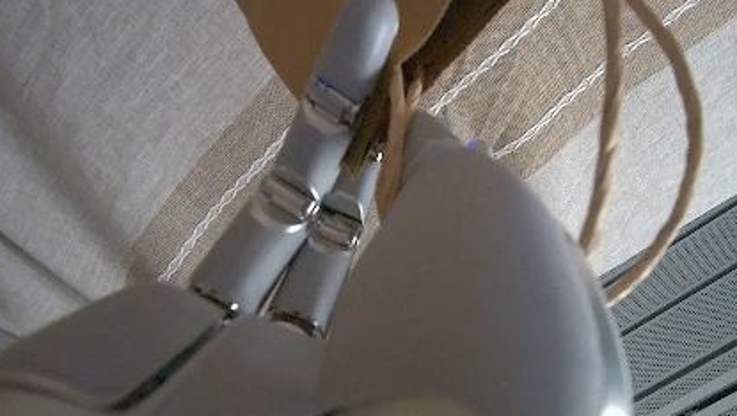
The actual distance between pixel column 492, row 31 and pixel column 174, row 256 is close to 0.504 meters.
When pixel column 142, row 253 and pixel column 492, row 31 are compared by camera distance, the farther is pixel column 142, row 253.
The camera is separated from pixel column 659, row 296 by 1.183 meters.
